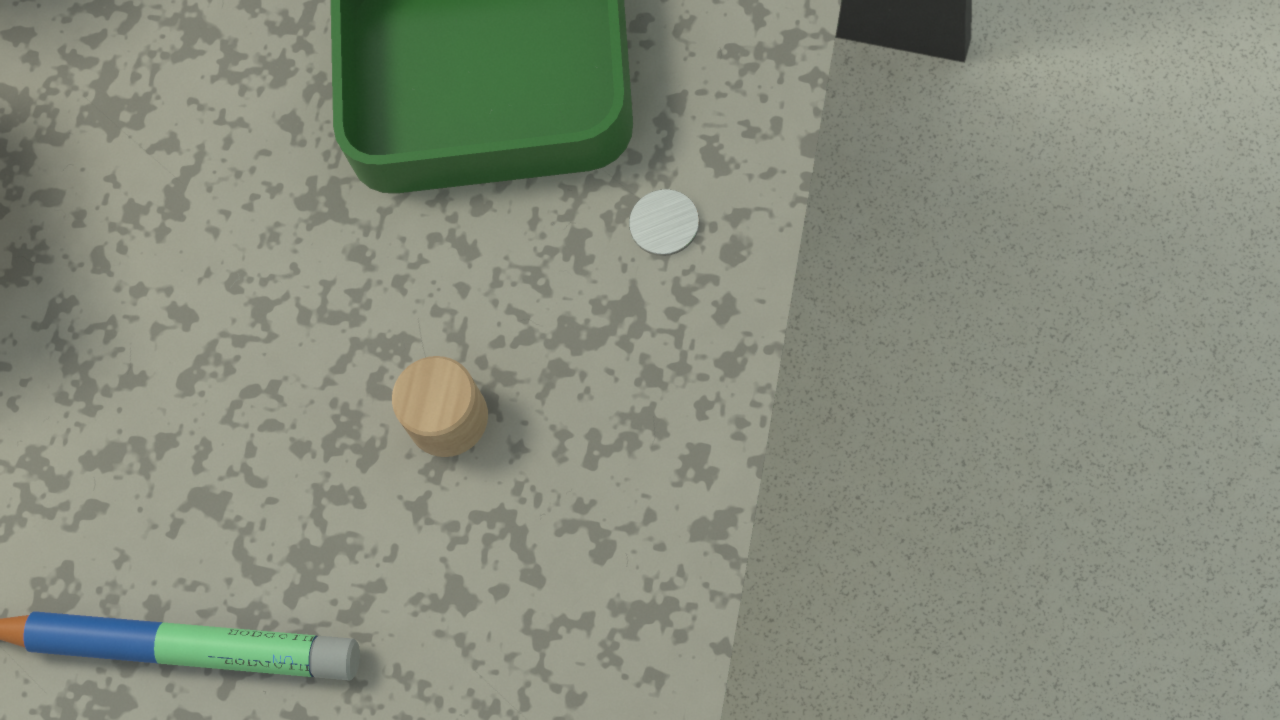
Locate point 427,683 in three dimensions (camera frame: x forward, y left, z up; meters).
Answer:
(0.737, 0.069, -0.105)

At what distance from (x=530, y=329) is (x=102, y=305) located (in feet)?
0.506

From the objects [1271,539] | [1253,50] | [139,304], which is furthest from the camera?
[1253,50]

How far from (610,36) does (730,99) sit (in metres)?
0.048

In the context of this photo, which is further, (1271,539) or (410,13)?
(1271,539)

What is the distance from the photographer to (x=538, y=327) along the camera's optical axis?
0.775 meters

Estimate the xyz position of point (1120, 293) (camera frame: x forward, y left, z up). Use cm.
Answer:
(155.5, -33.0, 4.6)

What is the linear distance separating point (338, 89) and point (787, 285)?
0.560 ft

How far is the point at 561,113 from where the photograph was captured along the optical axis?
2.621ft

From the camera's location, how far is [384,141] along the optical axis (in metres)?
0.804

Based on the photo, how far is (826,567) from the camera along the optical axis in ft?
4.972

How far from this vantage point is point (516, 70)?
807mm

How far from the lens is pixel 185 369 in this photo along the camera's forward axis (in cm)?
78.7

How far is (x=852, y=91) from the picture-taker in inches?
64.32

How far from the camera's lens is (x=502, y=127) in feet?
2.624

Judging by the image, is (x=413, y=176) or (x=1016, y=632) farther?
(x=1016, y=632)

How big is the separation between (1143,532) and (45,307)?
2.924ft
